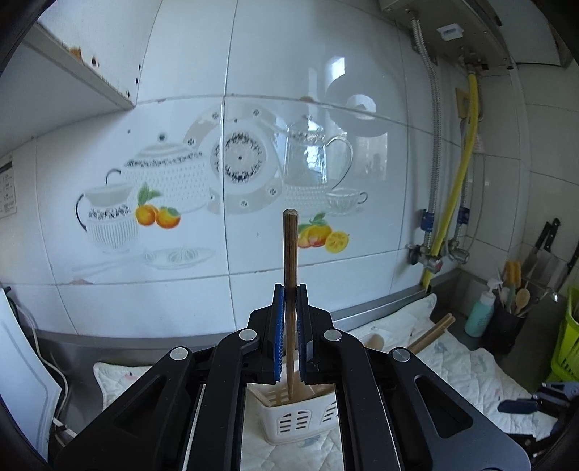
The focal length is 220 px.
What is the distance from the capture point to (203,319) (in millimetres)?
319

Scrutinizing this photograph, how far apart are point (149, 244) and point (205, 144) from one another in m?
0.155

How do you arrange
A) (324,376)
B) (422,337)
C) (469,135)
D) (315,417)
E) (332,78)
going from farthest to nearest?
(469,135)
(332,78)
(422,337)
(315,417)
(324,376)

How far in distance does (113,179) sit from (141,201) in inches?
2.12

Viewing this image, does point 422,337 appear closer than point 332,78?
Yes

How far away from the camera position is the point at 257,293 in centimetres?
33.9

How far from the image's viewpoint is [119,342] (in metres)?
0.264

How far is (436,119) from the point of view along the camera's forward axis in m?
0.310

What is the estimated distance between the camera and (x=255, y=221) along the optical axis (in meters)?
0.306

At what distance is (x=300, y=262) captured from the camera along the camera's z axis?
0.349 m

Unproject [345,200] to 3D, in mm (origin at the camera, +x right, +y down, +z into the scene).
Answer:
(85, -54, 347)

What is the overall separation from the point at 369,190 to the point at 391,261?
0.164 metres

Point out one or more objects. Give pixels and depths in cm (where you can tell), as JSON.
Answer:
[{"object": "brown wooden chopstick", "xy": [290, 254]}, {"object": "white slotted utensil holder", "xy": [297, 420], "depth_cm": 20.8}]

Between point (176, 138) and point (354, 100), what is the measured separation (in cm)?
27.3

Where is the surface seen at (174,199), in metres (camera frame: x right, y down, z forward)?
(-0.152, -0.045, 0.259)

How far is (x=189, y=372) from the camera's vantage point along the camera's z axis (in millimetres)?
59

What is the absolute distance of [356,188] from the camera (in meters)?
0.348

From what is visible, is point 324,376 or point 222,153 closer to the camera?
point 324,376
